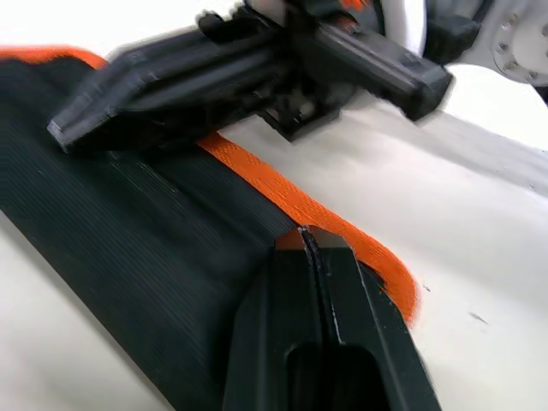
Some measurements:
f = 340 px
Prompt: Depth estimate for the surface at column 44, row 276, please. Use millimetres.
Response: around 90 mm

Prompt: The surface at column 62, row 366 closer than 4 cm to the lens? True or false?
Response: false

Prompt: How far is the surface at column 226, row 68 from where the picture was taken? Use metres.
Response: around 0.103 m

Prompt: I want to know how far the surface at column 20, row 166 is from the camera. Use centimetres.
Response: around 9.7 cm

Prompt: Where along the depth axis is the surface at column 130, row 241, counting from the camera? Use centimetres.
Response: around 8.9 cm

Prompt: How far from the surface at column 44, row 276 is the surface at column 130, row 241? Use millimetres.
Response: around 26 mm

